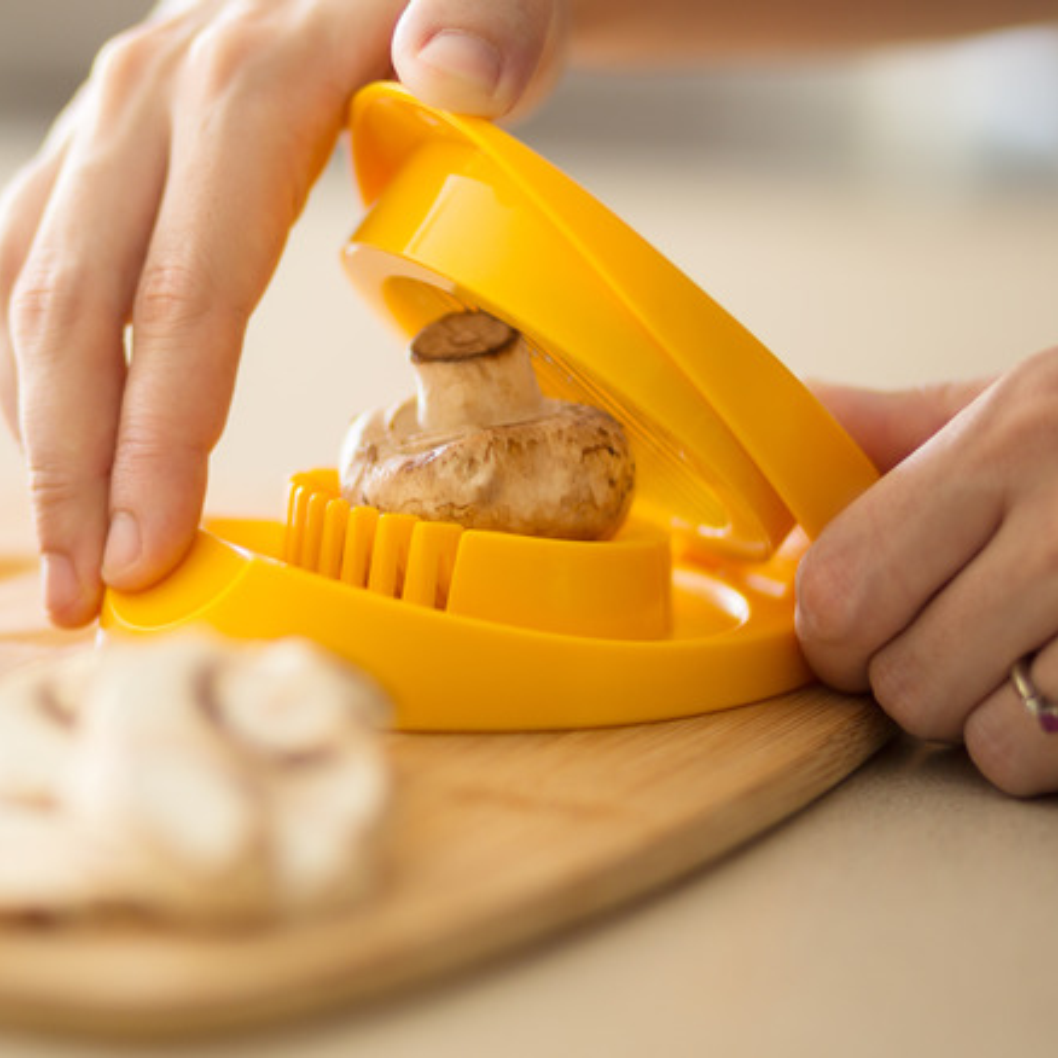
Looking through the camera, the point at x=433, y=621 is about 16.2 inches away.
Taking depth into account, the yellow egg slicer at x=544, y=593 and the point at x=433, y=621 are 0.8 inches apart.
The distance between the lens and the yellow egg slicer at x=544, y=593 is 16.6 inches.
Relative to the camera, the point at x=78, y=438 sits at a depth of 17.6 inches.
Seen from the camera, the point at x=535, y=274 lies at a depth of 16.2 inches.
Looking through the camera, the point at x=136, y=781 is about 12.8 inches away.
